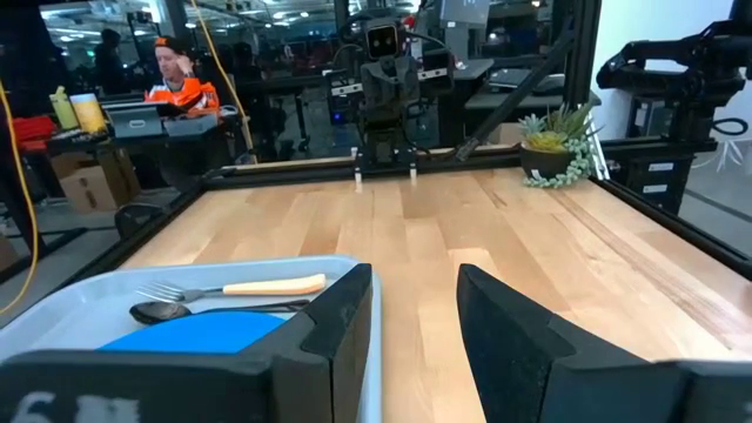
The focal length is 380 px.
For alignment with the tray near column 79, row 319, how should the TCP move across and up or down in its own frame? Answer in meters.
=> You'd move 0.329 m to the left and 0.184 m down.
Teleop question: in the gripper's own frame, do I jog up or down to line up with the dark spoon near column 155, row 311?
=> Move down.
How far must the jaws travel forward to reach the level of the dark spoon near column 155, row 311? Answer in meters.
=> I'd say 0.225 m.
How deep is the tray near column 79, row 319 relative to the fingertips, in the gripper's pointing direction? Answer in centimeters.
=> Around 24.0 cm forward.
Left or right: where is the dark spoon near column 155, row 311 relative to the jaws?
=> For the dark spoon near column 155, row 311, it's left.
